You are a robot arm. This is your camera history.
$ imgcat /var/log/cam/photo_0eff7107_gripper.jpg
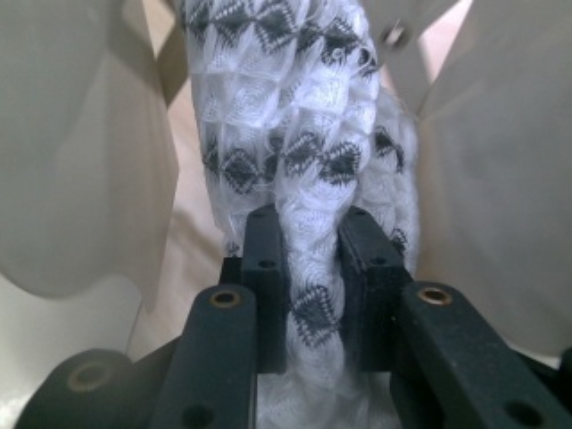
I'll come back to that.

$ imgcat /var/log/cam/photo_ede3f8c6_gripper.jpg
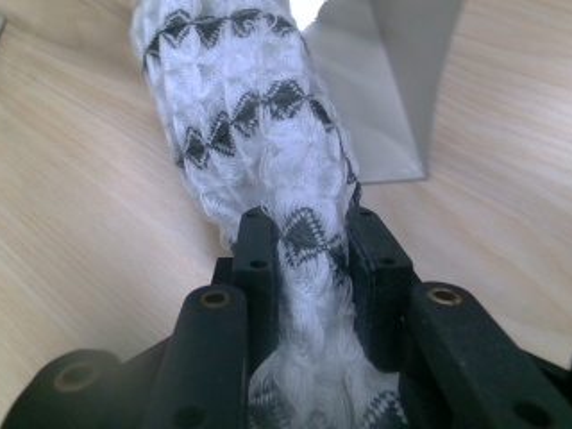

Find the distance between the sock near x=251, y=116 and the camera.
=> 4.1 inches
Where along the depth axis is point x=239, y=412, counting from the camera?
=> 1.9 inches
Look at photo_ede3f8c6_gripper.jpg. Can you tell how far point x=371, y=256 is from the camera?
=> 3.1 inches
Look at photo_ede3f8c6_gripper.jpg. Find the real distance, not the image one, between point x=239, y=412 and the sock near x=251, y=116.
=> 3.0 inches
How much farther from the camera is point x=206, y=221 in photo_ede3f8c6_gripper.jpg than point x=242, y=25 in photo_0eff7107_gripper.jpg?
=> 2.0 inches
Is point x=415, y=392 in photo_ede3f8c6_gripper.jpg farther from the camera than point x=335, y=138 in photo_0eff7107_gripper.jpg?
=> no
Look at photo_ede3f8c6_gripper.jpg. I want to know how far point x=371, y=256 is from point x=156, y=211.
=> 3.8 inches
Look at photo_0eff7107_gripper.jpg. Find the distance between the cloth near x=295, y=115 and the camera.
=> 3.8 inches
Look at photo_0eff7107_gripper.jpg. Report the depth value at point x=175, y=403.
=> 1.9 inches
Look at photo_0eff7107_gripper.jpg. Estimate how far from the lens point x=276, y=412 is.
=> 3.4 inches
